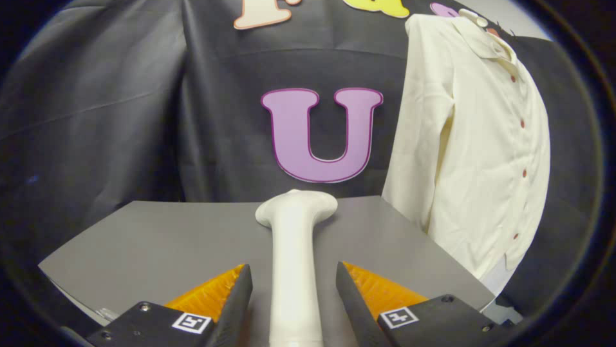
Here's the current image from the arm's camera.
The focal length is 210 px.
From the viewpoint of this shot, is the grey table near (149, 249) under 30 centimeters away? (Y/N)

Y

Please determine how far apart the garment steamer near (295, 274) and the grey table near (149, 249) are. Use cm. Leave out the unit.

17.8

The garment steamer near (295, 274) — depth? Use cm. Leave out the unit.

12.5

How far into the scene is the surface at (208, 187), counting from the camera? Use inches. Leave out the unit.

21.3

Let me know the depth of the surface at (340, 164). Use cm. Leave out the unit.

55.6

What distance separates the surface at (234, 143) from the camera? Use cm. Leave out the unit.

56.6

